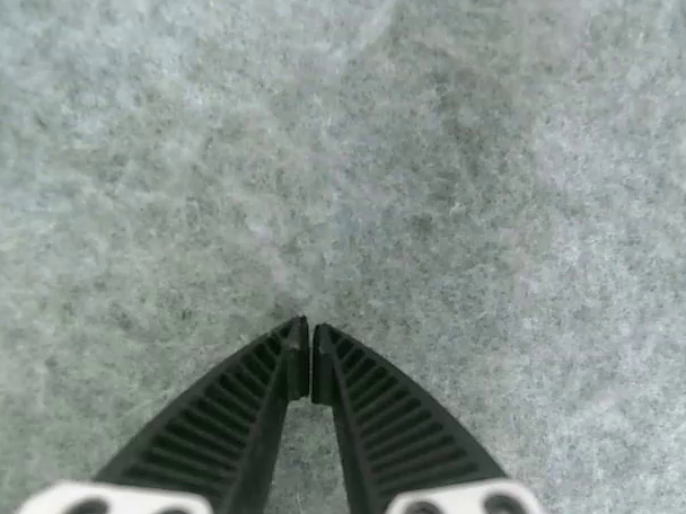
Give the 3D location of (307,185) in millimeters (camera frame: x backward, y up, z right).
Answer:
(-131, 18, -9)

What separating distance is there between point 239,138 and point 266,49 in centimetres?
2.4

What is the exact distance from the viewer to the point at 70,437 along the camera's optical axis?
0.12 metres

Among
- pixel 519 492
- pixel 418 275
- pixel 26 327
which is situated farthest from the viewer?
pixel 418 275

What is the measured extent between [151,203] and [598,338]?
0.427 ft

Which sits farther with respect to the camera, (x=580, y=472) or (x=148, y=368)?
(x=580, y=472)

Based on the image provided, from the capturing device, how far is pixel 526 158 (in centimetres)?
14.7

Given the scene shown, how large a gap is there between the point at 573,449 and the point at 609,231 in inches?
2.53

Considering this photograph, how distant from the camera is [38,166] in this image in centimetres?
11.6

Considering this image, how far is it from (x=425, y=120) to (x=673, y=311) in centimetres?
9.8

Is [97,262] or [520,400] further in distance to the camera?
[520,400]

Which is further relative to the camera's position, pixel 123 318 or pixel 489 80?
pixel 489 80

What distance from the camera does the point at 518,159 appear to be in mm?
147

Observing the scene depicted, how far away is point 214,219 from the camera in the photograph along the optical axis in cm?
12.5

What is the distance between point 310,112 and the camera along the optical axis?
131mm

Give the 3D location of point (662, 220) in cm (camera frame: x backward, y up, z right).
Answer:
(-15.9, 1.1, 9.8)

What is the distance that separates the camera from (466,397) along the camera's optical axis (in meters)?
0.14

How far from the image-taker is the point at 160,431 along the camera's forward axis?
0.09 metres

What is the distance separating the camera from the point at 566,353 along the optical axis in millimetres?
151

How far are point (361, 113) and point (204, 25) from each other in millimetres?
45

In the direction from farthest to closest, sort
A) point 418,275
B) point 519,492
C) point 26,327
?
1. point 418,275
2. point 26,327
3. point 519,492

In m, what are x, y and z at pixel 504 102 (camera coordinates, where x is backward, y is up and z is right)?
(-0.146, 0.044, 0.046)

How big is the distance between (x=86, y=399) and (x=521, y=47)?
0.482 ft
